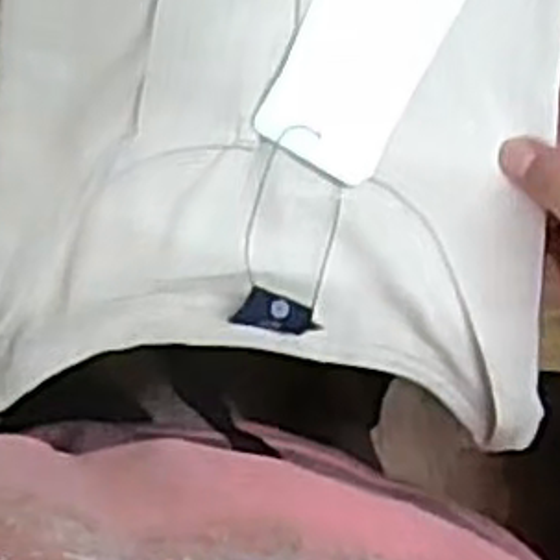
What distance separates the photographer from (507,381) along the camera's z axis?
0.456m

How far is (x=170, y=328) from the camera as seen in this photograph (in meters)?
0.439

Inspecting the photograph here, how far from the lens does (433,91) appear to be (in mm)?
443

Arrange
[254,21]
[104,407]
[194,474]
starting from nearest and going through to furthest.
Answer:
1. [194,474]
2. [254,21]
3. [104,407]

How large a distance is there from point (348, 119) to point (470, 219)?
0.063m

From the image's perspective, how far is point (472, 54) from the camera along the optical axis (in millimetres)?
444

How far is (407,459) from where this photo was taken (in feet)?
4.512

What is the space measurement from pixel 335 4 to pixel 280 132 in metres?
0.050

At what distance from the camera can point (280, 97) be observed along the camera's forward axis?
429 mm

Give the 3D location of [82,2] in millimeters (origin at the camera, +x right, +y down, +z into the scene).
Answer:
(-70, -97, 418)

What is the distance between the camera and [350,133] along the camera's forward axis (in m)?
0.433

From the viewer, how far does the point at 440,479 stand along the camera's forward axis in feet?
4.511

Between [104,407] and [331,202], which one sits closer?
[331,202]

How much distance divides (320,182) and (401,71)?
0.050 m

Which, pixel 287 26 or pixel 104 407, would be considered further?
pixel 104 407

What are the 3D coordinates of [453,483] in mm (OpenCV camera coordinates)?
(194, 226, 1382)

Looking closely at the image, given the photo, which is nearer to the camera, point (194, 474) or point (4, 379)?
point (194, 474)

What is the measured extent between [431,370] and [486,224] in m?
0.058

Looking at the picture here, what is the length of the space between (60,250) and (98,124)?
0.047 meters

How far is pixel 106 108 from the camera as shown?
0.421m

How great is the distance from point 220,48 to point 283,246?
74mm

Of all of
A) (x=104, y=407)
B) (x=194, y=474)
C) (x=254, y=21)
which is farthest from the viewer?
(x=104, y=407)

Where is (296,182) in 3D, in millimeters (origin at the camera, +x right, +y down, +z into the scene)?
(6, -35, 430)
